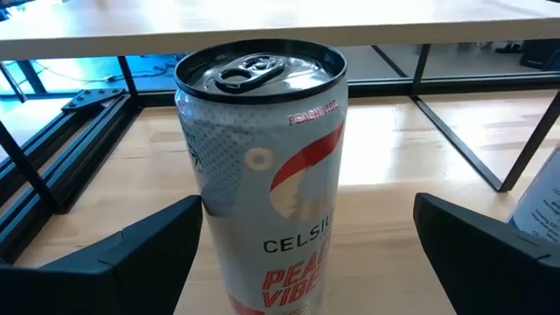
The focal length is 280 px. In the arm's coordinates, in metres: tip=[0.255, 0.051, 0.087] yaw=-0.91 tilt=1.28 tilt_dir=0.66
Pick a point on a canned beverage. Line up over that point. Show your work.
Canned beverage: at (261, 97)
Where the gripper would land: (307, 209)
Offset right in the picture ≈ -0.016 m
Offset up in the picture ≈ -0.004 m
Picture right, in the arm's axes = (cos(yaw), sin(yaw)) = (cos(-0.91), sin(-0.91)) = (0.614, -0.790)
Picture up, in the arm's axes = (-sin(yaw), cos(yaw)) = (0.790, 0.614)
Move = offset right × picture right + offset up × picture up = -0.016 × (0.614, -0.790) + (-0.004) × (0.790, 0.614) = (-0.013, 0.010) m
Target = tip + move = (0.255, 0.051) + (-0.013, 0.010) = (0.242, 0.061) m
Length of the move = √((-0.013)² + 0.010²) = 0.016 m
Lined up before the move (within 0.02 m)? 0.016 < 0.02, so yes
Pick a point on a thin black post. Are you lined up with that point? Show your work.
Thin black post: at (44, 191)
Where the gripper would land: (307, 209)
Offset right in the picture ≈ -0.209 m
Offset up in the picture ≈ 0.096 m
Picture right, in the arm's axes = (cos(yaw), sin(yaw)) = (cos(-0.91), sin(-0.91)) = (0.614, -0.790)
Picture up, in the arm's axes = (-sin(yaw), cos(yaw)) = (0.790, 0.614)
Move = offset right × picture right + offset up × picture up = -0.209 × (0.614, -0.790) + 0.096 × (0.790, 0.614) = (-0.052, 0.224) m
Target = tip + move = (0.255, 0.051) + (-0.052, 0.224) = (0.203, 0.275) m
Length of the move = √((-0.052)² + 0.224²) = 0.230 m
Lined up (within 0.02 m)? 0.230 ≥ 0.02, so no
